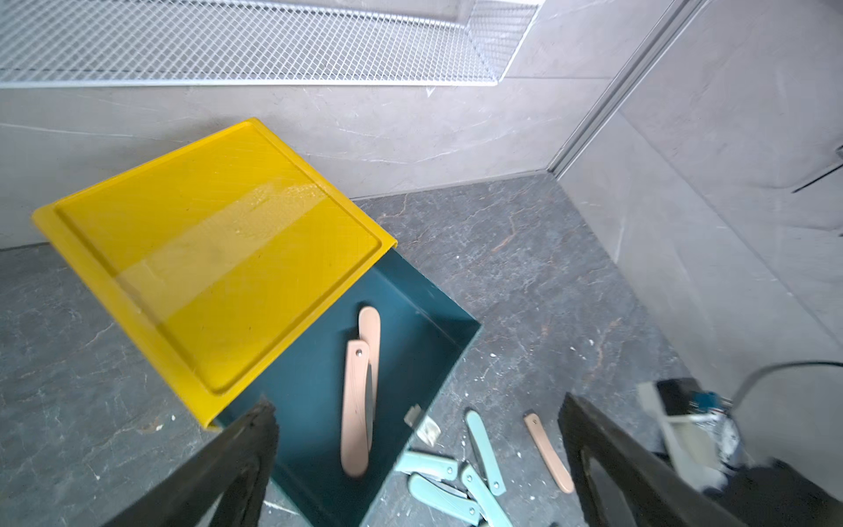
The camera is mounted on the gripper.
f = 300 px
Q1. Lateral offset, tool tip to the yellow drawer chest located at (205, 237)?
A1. Left by 17 cm.

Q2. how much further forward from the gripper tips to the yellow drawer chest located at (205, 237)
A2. 15 cm.

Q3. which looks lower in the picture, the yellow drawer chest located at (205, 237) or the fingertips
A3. The fingertips.

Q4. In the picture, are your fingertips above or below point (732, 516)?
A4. Above.

